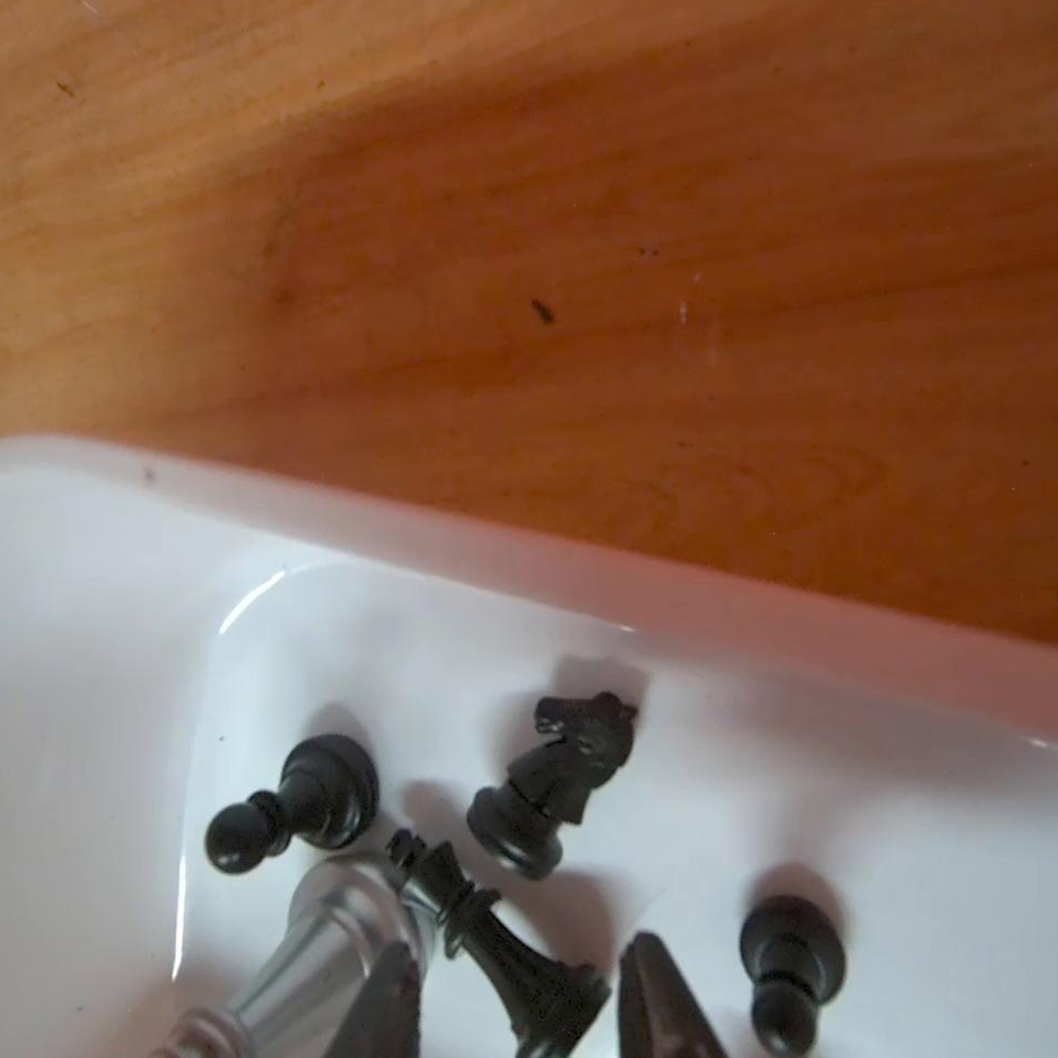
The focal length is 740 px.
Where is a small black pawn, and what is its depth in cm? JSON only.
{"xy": [324, 805], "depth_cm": 14.1}
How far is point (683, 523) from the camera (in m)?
0.125
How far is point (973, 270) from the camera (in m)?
0.107
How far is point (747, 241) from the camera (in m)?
0.119
